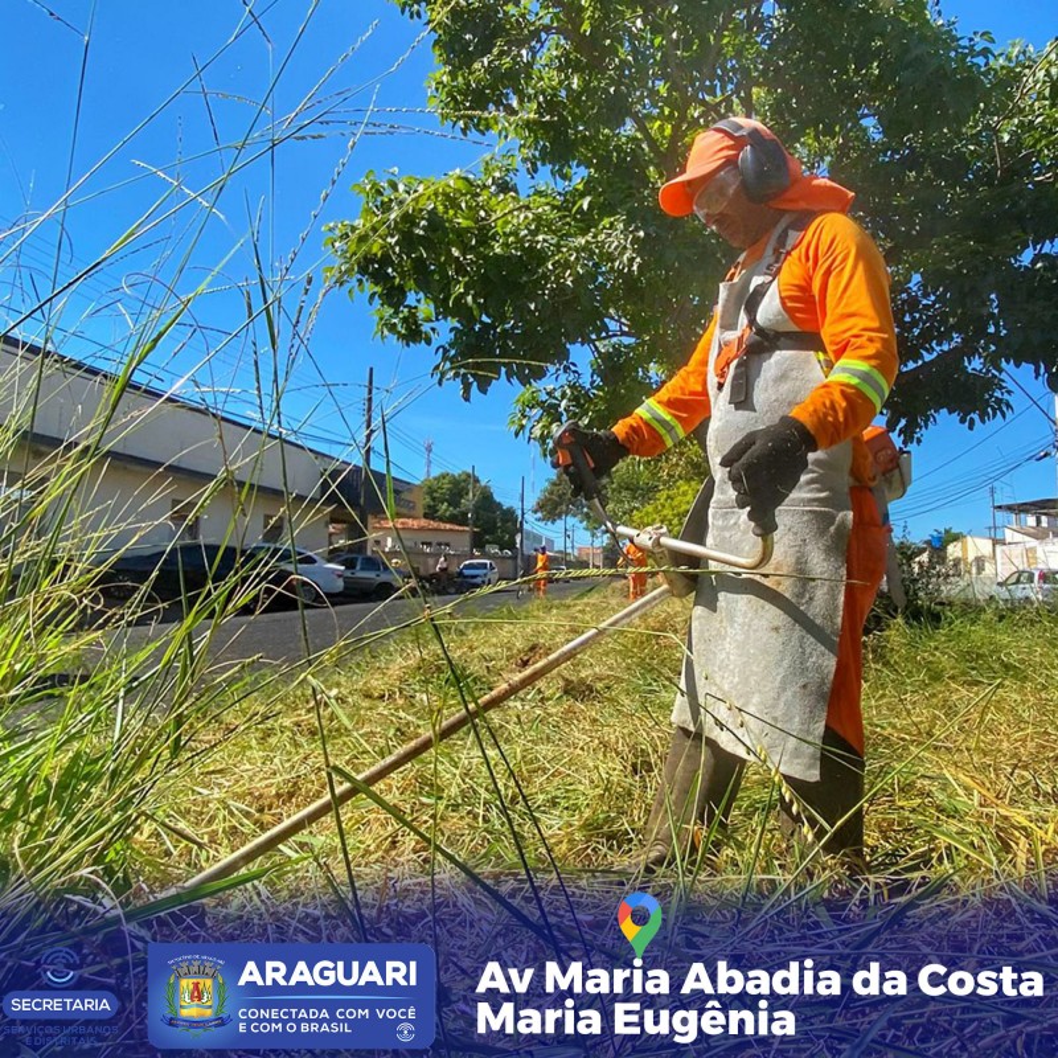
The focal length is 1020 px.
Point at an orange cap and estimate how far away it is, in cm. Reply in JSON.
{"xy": [726, 155], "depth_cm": 240.9}
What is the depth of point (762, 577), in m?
2.27
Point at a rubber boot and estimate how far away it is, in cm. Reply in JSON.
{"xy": [689, 798], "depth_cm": 238.8}
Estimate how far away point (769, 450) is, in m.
2.02
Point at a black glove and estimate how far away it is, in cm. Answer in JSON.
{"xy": [769, 468], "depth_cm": 202.5}
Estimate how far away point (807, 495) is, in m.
2.24
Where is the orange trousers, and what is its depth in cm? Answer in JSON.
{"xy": [856, 615], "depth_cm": 224.7}
